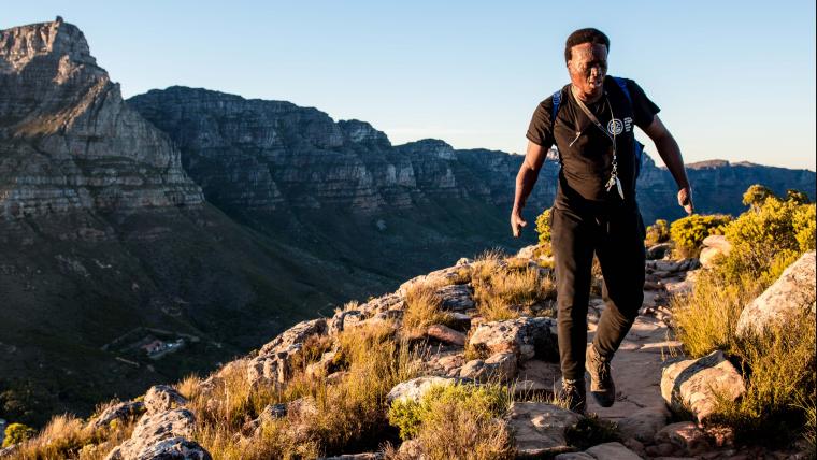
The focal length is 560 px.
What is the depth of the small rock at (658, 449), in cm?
343.4
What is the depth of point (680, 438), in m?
3.463
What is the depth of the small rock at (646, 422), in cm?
376.8
